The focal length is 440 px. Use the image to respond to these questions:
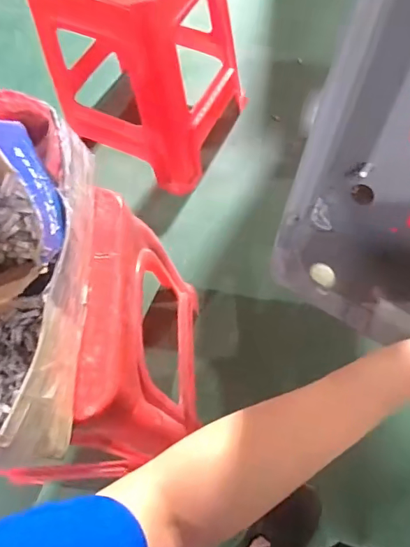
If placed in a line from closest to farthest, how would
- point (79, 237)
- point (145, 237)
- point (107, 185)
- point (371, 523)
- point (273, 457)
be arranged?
1. point (273, 457)
2. point (79, 237)
3. point (145, 237)
4. point (371, 523)
5. point (107, 185)

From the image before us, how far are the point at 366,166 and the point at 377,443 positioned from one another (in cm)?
62.1

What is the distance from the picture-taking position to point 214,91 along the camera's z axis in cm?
106.3

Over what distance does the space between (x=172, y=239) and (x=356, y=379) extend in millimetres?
746

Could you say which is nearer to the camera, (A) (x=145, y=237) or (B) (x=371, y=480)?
(A) (x=145, y=237)

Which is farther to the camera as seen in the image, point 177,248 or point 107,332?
point 177,248

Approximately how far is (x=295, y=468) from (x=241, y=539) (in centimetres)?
58.1

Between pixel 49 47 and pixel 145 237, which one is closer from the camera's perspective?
pixel 145 237

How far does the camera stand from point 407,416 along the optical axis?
0.86m

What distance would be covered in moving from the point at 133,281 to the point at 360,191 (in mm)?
301

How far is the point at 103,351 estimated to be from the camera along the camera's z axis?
1.611ft

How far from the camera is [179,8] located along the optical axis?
808 mm

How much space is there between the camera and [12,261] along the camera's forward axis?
0.43 metres

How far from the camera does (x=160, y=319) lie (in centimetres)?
99.9

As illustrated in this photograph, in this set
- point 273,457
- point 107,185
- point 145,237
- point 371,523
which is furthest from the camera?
point 107,185

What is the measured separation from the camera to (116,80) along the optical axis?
4.101 feet

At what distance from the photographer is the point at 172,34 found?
2.702ft

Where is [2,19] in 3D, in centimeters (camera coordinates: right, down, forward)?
(-72.3, -90.4, 152.1)

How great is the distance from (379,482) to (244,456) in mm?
642

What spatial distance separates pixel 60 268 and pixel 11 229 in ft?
0.21

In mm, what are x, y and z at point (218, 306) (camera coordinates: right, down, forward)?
(29, 69, 955)

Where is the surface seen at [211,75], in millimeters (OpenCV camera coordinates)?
(17, -496, 1060)

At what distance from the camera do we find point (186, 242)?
1031 mm
